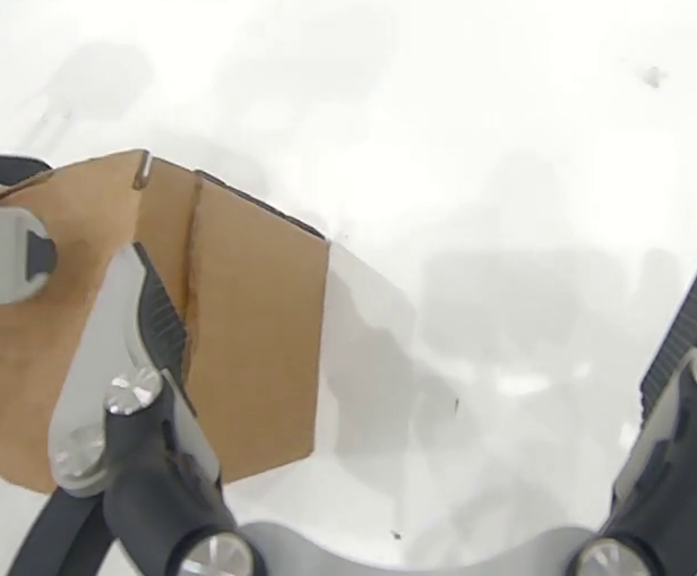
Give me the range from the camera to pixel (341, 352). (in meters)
0.211

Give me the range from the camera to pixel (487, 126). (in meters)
0.204

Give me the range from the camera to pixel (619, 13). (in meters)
0.191

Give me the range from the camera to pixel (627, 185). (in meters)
0.182

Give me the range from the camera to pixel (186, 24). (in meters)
0.270

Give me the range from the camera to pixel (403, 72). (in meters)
0.221

